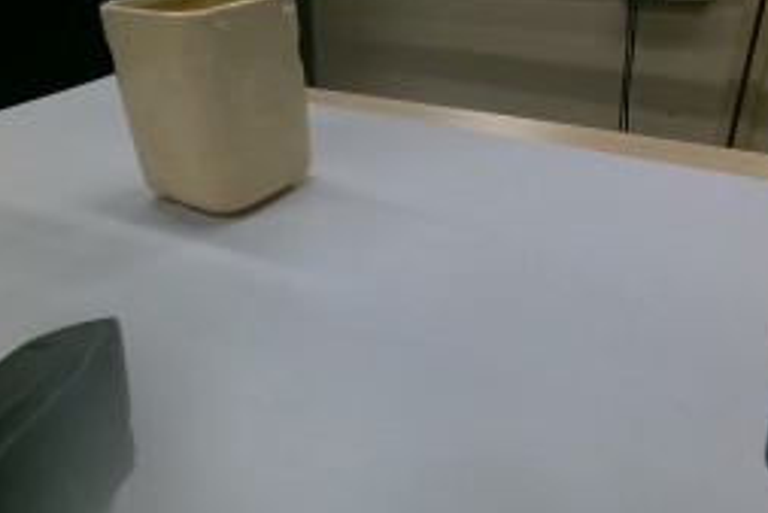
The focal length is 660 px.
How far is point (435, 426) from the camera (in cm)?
22.5
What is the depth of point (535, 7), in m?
1.433
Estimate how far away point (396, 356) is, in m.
0.257
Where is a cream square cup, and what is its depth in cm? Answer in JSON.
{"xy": [201, 37], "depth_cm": 31.1}
